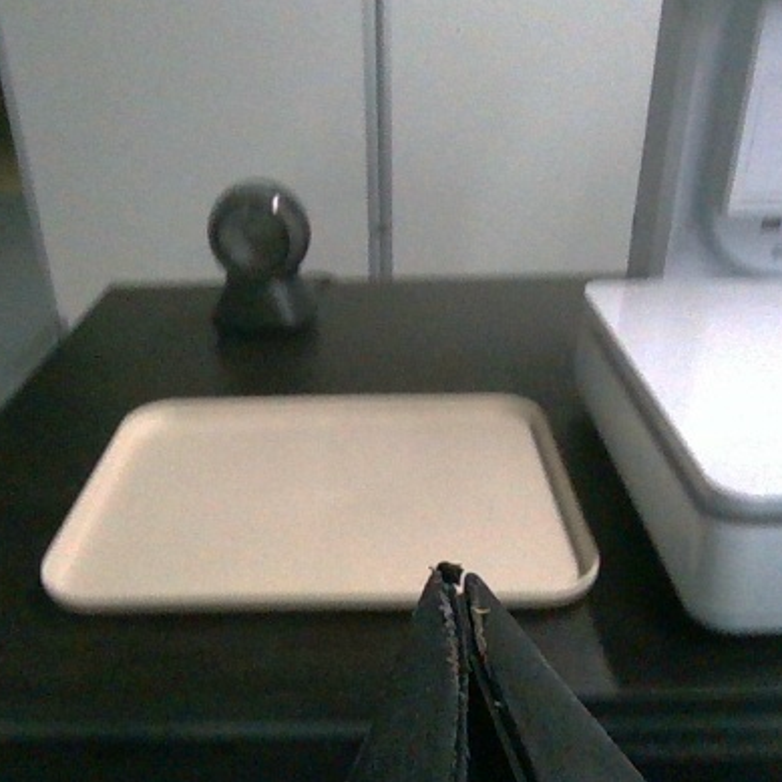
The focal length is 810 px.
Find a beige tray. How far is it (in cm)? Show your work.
Location: (246, 503)
Edge pixels: (74, 506), (576, 499)
Span in the image = sqrt((576 - 74)^2 + (506 - 499)^2) = 502 px
Real span ≈ 30.0 cm
Distance from the camera = focal length * real span / span in the image = 810 * 30.0 / 502 = 48.4 cm
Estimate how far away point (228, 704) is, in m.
0.370
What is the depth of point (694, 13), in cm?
57.9
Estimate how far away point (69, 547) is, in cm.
46.0
